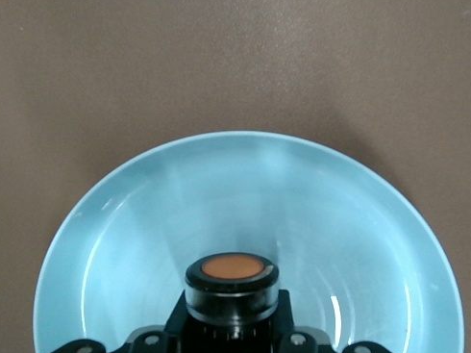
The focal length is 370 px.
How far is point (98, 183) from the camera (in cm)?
15.6
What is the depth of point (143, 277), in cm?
17.4
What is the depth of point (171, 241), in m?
0.170
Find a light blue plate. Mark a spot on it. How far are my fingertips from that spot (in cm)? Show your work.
Where the fingertips would meet: pixel (234, 324), depth ≈ 16.4 cm
Light blue plate: pixel (366, 274), depth ≈ 16.8 cm
Forward = object depth - fingertip depth = 16.8 - 16.4 = 0.4 cm
Right of the fingertips ≈ 6.0 cm
Down from the fingertips ≈ -2.1 cm
Distance = √(forward² + right² + down²) = √(0.4² + 6.0² + (-2.1)²) = 6.4 cm
